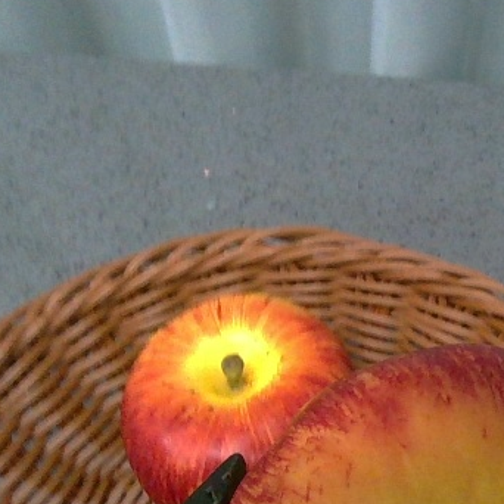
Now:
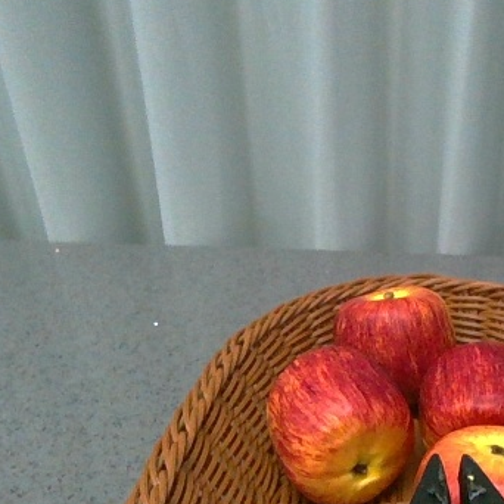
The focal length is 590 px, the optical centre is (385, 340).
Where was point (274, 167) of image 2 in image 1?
out of view
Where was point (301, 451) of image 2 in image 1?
out of view
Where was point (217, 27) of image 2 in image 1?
out of view
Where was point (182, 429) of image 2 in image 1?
out of view
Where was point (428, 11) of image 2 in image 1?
out of view
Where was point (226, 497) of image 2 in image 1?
out of view
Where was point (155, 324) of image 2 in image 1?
out of view
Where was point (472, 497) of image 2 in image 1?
on the gripper
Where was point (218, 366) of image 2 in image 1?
out of view
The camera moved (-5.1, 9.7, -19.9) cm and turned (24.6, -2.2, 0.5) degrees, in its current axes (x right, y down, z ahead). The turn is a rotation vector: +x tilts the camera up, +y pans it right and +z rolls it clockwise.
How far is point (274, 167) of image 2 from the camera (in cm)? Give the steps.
In image 1: out of view, so can't triangulate
Depth: about 63.0 cm
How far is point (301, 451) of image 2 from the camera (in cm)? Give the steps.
In image 1: out of view, so can't triangulate
Depth: about 25.7 cm
